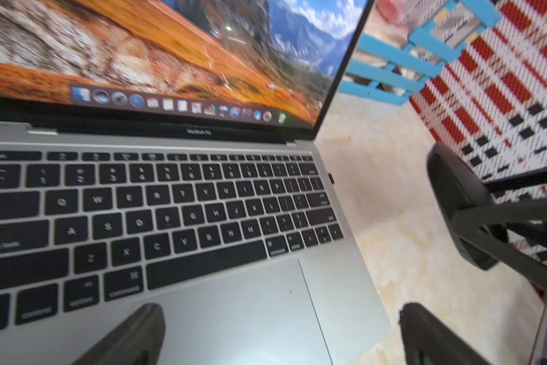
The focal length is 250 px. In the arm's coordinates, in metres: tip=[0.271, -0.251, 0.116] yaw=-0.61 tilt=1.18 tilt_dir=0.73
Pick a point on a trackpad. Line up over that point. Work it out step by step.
Trackpad: pixel (245, 316)
Spot straight below the gripper: (202, 345)
Error right in the image ≈ 0.029 m
Error up in the image ≈ 0.019 m
Image right, in the arm's axes = (cos(yaw), sin(yaw)) = (cos(-0.61), sin(-0.61)) = (0.820, -0.573)
Image up, in the arm's axes = (-sin(yaw), cos(yaw)) = (0.573, 0.820)
Move = error right · image right + error up · image up = 0.029 · (0.820, -0.573) + 0.019 · (0.573, 0.820) = (0.035, -0.001) m
Goal = tip + move = (0.271, -0.251) + (0.035, -0.001) = (0.306, -0.252) m
Distance to move = √(0.035² + (-0.001)²) = 0.035 m
Lined up before moving (within 0.02 m)? 0.035 ≥ 0.02, so no
